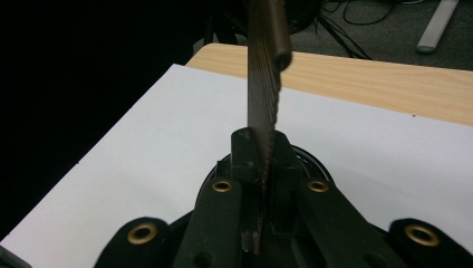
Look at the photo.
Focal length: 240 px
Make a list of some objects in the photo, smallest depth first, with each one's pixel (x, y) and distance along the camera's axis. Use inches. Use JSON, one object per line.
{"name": "white paper sheet", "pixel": [155, 161], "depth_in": 13.2}
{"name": "black cable", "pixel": [329, 25], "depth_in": 54.8}

